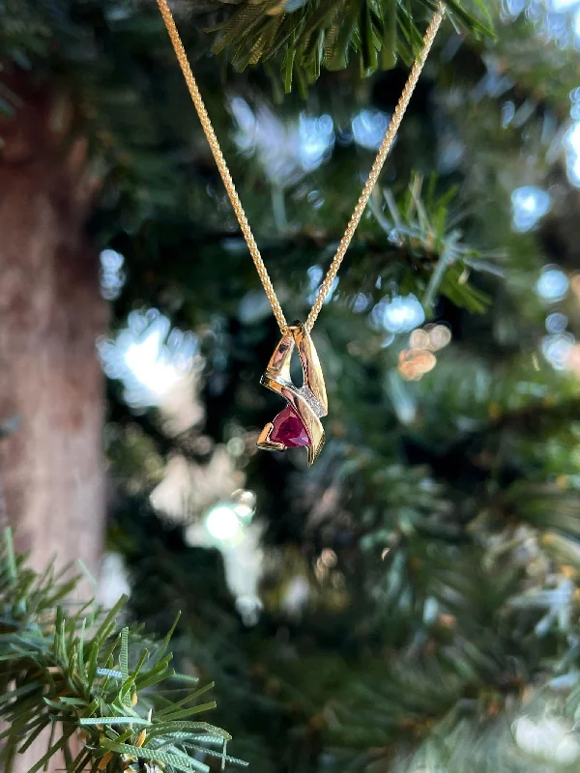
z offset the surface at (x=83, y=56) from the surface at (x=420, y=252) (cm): 2
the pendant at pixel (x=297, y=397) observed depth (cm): 12
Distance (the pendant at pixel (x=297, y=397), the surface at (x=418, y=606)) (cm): 5
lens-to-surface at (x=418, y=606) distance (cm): 15
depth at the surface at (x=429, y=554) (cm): 15
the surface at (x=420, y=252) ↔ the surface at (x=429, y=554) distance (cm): 6
